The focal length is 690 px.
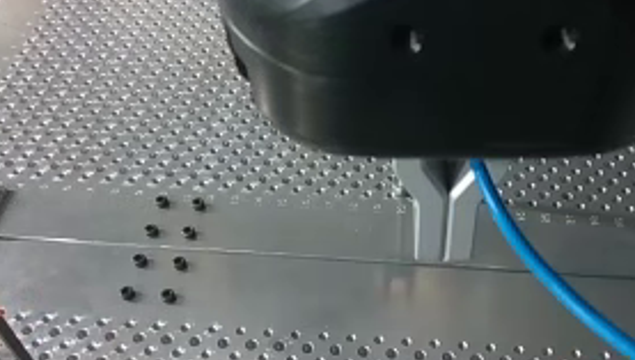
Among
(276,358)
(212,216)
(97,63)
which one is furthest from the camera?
(97,63)

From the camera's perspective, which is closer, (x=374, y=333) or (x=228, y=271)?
(x=374, y=333)

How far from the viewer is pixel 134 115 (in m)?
0.670

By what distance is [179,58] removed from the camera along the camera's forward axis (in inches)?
28.59

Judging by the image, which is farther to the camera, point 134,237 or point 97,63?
point 97,63

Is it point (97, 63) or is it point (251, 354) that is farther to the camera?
point (97, 63)

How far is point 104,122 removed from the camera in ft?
2.183

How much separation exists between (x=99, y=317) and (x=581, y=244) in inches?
14.57

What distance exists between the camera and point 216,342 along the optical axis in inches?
19.67

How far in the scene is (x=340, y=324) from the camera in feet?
1.646

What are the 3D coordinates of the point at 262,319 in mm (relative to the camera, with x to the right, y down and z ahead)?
(-40, 102, 510)

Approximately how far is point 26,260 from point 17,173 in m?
0.100

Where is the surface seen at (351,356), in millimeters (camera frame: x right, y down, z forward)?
(24, 124, 484)

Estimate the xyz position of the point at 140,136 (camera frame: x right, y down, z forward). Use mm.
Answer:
(-157, -39, 650)

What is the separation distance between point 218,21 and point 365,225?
0.322 meters

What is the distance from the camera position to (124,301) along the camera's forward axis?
20.83 inches

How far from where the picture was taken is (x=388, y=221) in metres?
0.565

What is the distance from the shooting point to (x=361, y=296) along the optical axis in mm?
517

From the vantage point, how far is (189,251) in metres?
0.557

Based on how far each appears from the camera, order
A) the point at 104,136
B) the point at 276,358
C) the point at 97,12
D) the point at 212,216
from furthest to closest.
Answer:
the point at 97,12
the point at 104,136
the point at 212,216
the point at 276,358

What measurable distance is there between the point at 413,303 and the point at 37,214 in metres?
0.314

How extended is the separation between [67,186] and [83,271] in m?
0.095

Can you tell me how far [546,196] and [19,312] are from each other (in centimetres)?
41.9
